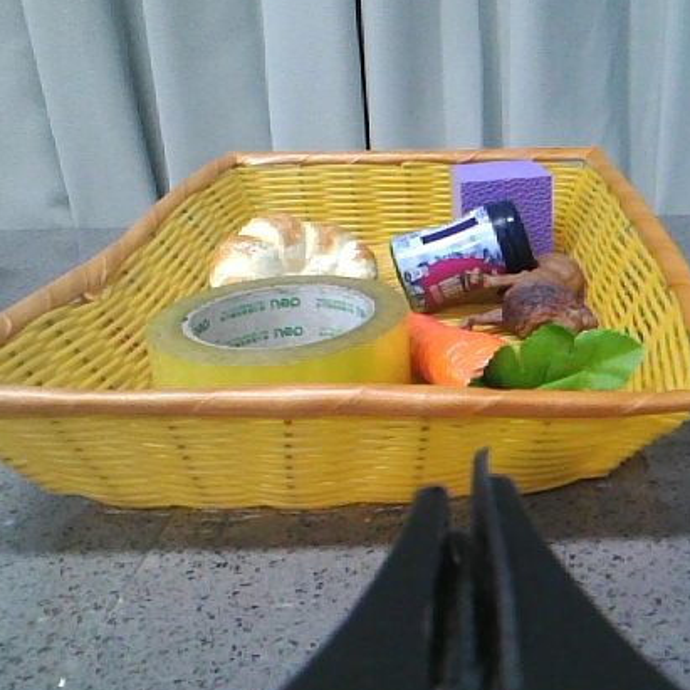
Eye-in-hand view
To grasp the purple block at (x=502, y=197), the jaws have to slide right.
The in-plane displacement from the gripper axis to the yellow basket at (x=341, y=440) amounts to 1.7 inches left and 2.7 inches down.
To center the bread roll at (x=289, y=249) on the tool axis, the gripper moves 4.0 inches left and 2.5 inches down.
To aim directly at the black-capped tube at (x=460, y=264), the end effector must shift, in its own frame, down.
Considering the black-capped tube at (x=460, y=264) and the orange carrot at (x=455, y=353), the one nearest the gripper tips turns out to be the orange carrot.
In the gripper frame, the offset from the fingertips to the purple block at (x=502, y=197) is 1.0 inches right, 1.6 inches down and 16.5 inches forward.
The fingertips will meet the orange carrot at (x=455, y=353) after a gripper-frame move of 0.1 inches left, 2.6 inches down and 8.9 inches forward.
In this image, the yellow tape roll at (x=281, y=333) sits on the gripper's left.
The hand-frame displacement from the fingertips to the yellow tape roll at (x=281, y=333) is 3.4 inches left, 3.0 inches down and 10.8 inches forward.
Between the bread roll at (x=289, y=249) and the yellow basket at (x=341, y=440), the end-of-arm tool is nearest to the yellow basket.
